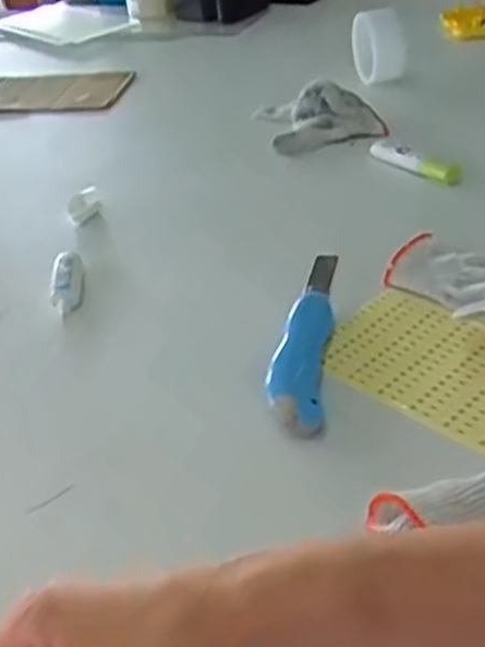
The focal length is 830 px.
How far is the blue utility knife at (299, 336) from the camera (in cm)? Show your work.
Edges: (318, 255), (299, 436)
Actual span parallel to the image plane ≈ 13.0 cm
Span in the image = √((318 - 299)² + (436 - 255)²) = 182 px
Distance from the camera = focal length × actual span / span in the image = 830 × 13.0 / 182 = 59.3 cm
